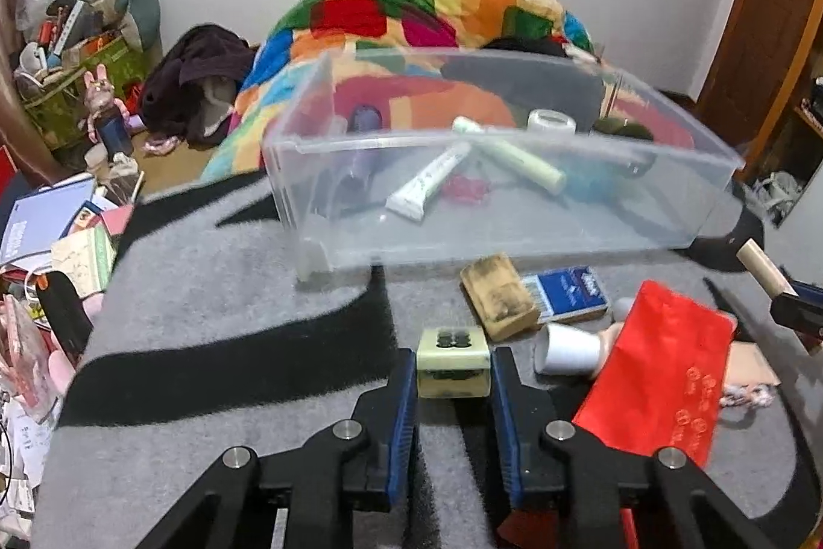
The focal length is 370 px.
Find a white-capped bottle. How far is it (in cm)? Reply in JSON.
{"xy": [567, 354], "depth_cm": 13.8}
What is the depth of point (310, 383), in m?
0.14
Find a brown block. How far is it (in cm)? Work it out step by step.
Position in the image: (499, 296)
Opposite edges: (474, 309), (523, 285)
Apparent size = √((523 − 474)² + (309 − 285)²) = 55 px
Actual size ≈ 2.4 cm
Depth = focal length × actual size / apparent size = 370 × 2.4 / 55 = 16.1 cm
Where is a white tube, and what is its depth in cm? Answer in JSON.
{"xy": [428, 181], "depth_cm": 15.3}
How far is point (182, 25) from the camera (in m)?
1.04
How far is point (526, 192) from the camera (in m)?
0.17
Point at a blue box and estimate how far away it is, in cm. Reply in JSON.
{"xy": [573, 290], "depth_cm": 17.5}
